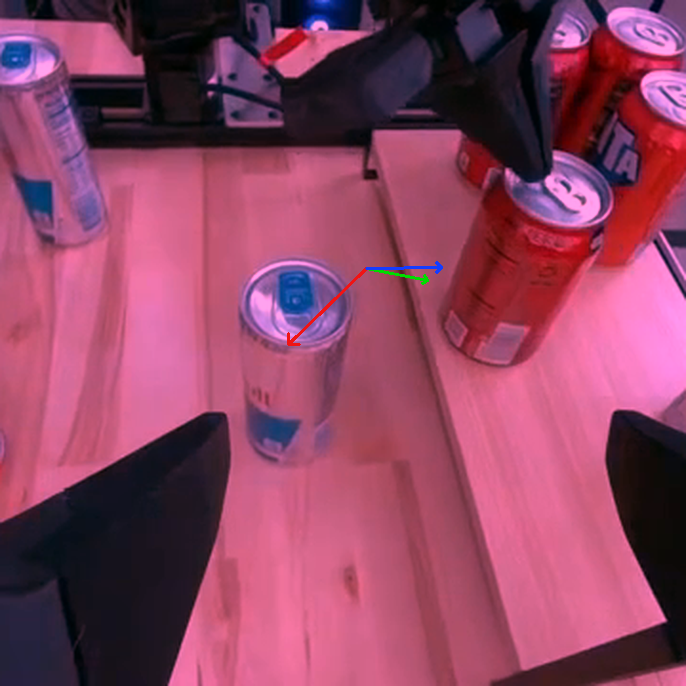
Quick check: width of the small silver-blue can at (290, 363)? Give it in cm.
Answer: A gripper closing on the small silver-blue can at (290, 363) needs an opening of about 4.9 cm.
